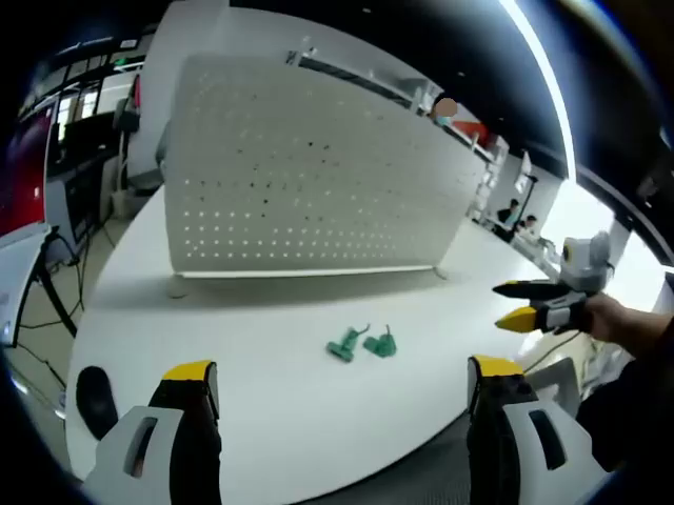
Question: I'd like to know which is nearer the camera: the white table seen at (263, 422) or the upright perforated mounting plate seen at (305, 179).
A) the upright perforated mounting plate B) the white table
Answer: B

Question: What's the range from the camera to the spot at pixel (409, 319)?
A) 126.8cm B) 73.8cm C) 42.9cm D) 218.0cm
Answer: C

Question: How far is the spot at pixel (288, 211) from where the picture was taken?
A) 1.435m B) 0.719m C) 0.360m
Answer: C

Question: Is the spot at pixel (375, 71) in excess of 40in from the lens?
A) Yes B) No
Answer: A

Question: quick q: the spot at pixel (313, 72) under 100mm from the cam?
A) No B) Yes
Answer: A

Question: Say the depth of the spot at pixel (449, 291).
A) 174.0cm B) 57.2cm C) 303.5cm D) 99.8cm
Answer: B

